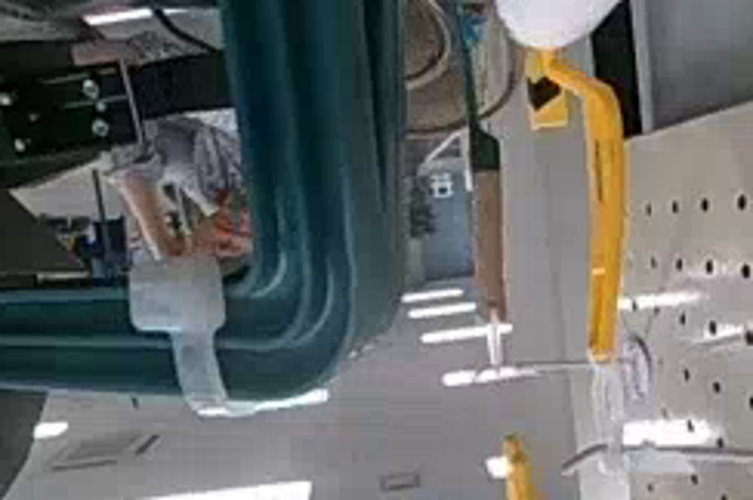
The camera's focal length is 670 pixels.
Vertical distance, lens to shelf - 18cm
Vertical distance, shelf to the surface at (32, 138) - 29cm
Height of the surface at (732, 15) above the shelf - 0cm
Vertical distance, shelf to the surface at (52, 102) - 28cm
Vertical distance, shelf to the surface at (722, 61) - 0cm
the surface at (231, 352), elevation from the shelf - 20cm
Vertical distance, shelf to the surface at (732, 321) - 4cm
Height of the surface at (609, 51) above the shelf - 2cm
